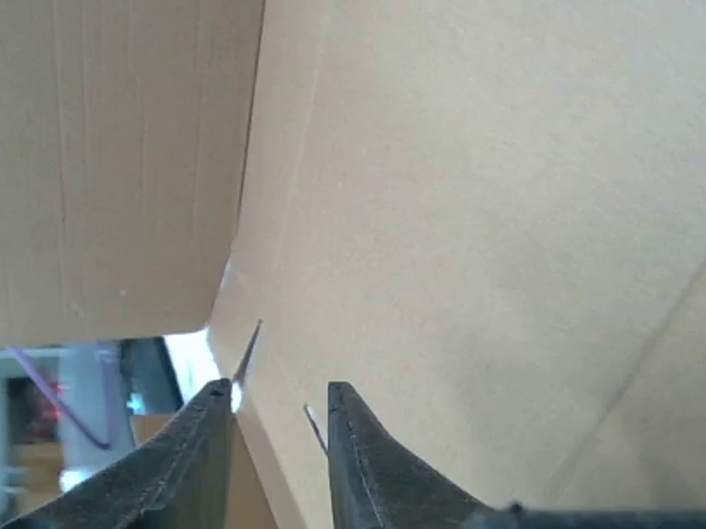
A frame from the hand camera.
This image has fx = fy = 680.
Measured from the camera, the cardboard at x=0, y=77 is 11 inches away.
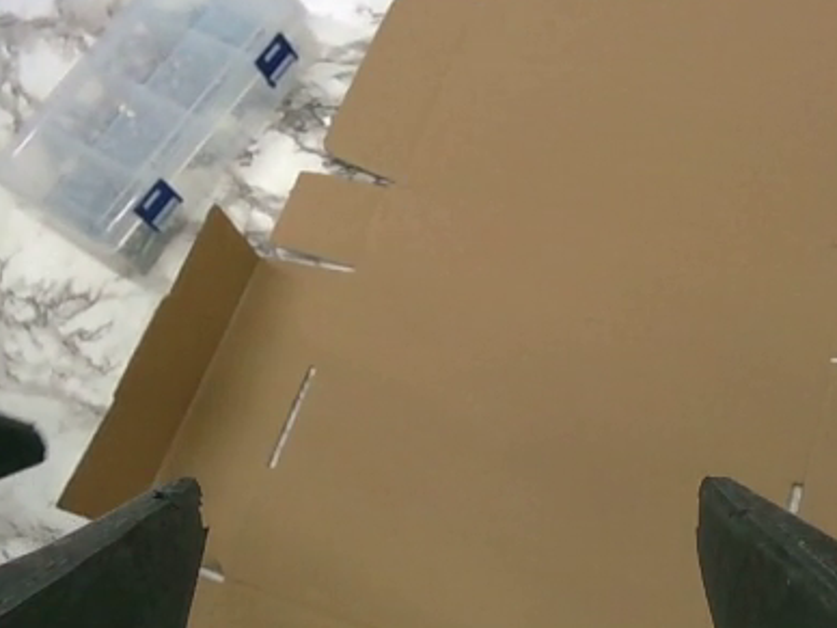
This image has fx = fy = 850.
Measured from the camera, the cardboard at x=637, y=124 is 18 inches away.
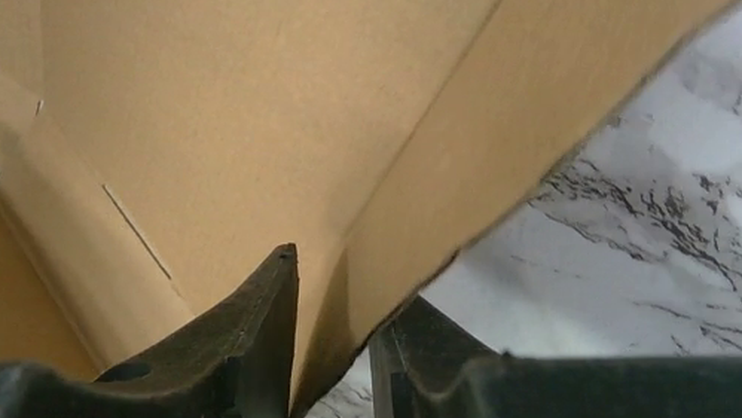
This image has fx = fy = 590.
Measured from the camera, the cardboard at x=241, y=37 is 8 inches away.
